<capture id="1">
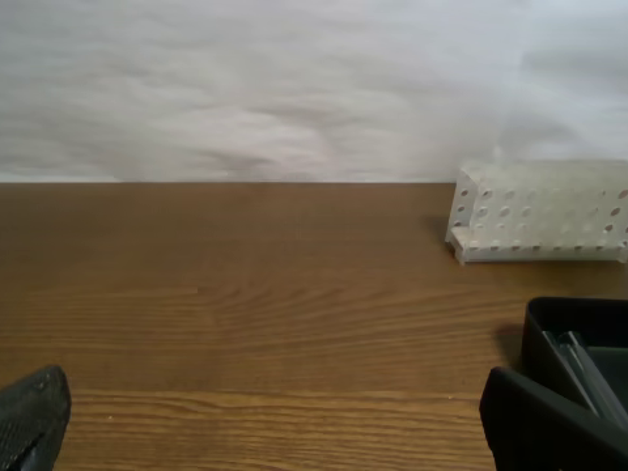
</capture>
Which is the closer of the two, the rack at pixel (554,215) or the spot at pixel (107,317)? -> spot at pixel (107,317)
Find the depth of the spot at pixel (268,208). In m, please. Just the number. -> 0.567
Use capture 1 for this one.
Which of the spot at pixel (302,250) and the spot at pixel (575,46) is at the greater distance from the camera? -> spot at pixel (575,46)
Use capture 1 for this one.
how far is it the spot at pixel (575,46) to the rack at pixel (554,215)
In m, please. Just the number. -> 0.265
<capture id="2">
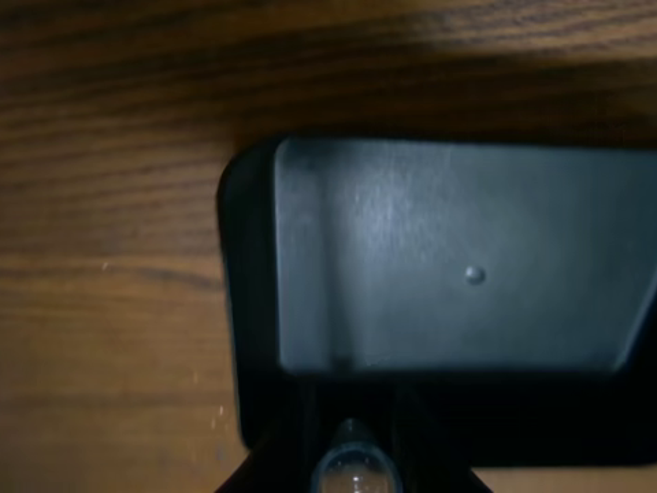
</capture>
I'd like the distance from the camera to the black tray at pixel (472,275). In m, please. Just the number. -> 0.180
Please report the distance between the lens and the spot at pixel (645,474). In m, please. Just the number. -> 0.243
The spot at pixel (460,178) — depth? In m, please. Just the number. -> 0.161
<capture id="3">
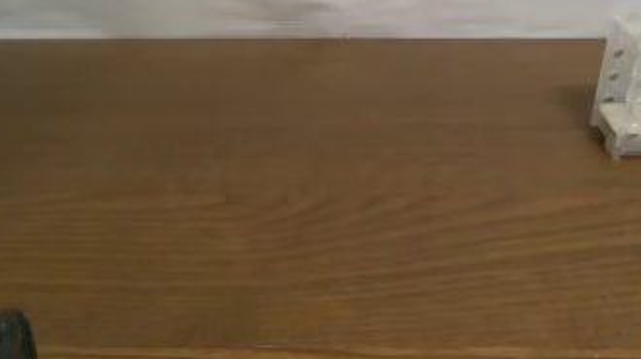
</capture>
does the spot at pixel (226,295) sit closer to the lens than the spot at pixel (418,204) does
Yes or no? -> yes
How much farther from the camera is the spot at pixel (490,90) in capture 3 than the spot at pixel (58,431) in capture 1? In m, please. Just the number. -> 0.443
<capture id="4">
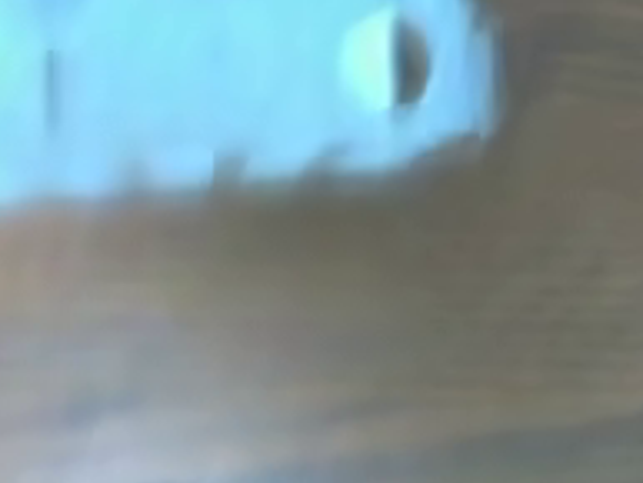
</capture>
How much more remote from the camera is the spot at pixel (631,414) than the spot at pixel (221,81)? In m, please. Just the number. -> 0.096
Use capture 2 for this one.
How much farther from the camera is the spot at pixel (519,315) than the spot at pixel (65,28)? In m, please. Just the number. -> 0.047
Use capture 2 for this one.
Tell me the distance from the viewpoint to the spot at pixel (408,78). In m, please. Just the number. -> 0.146
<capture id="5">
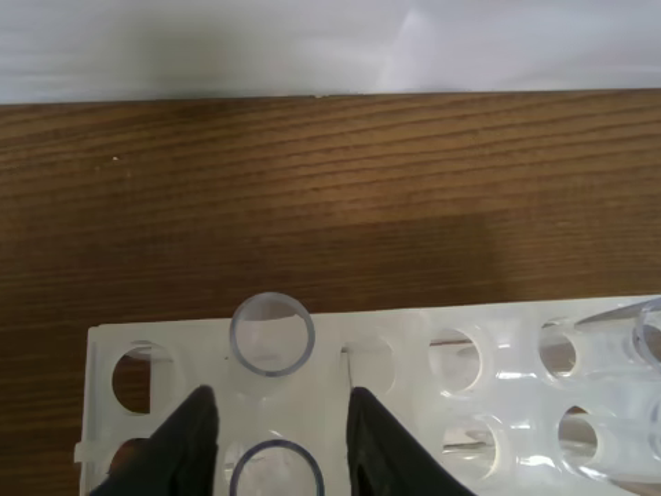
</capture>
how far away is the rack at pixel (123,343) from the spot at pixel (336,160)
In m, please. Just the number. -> 0.161
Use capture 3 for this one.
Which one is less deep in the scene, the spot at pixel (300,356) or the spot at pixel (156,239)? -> spot at pixel (300,356)
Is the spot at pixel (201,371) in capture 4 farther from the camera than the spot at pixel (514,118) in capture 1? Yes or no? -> no
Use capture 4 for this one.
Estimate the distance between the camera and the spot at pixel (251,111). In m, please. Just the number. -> 0.210
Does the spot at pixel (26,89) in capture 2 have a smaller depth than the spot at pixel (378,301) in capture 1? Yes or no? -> yes
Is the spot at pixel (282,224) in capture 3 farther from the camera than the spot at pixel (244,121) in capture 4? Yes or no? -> yes
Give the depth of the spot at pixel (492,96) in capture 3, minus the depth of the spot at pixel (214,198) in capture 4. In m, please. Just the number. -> 0.228
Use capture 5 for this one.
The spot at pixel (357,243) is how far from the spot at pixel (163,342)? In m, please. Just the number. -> 0.134
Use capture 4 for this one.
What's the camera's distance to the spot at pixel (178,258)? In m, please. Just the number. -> 0.293
